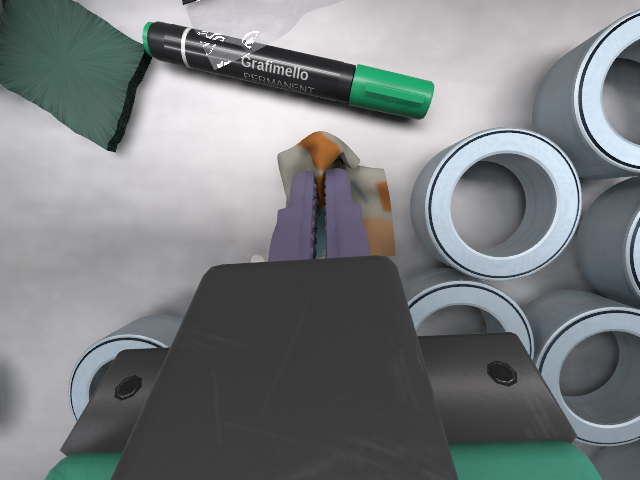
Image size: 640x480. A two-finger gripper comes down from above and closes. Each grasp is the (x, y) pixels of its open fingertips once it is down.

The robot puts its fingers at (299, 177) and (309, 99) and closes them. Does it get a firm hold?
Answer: No

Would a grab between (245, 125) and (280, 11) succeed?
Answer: Yes

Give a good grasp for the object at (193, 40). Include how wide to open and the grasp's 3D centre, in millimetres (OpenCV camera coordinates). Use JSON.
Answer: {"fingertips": [[280, 115], [297, 34]], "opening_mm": 40, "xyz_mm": [-16, -84, 164]}

